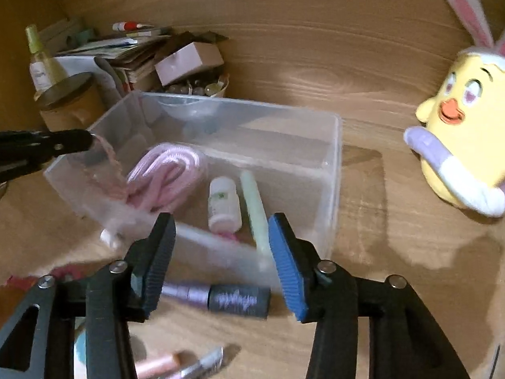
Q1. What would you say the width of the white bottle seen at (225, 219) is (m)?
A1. 0.028 meters

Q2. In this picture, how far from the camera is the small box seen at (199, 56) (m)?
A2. 0.294 meters

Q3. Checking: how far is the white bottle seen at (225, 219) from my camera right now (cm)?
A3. 20.7 centimeters

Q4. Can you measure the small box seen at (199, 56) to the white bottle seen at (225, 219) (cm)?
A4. 20.3 centimeters

